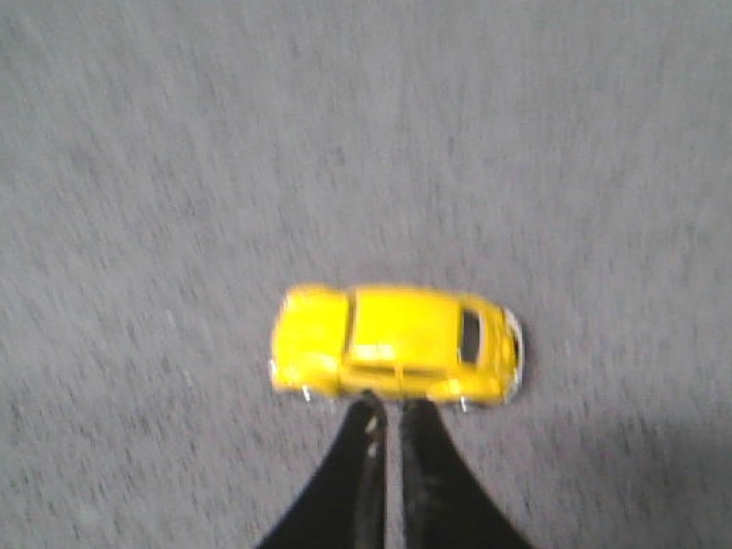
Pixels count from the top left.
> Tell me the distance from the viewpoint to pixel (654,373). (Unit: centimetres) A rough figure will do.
roughly 31 cm
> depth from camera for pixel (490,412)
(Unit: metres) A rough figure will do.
roughly 0.31 m
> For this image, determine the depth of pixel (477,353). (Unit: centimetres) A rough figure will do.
roughly 29 cm
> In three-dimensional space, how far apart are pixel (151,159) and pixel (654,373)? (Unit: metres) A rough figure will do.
roughly 0.29 m
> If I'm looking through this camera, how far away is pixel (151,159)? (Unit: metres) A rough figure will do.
roughly 0.40 m
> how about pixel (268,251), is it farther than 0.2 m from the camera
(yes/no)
yes
